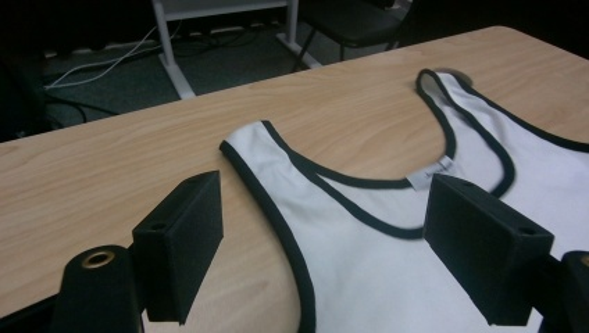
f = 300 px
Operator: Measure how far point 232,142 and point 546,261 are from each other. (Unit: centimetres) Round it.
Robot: Close to 20cm.
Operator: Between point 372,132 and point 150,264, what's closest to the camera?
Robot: Going with point 150,264.
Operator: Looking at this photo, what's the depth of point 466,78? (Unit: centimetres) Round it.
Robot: Maybe 37cm.
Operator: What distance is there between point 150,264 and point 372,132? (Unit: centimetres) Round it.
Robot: That's roughly 24cm.
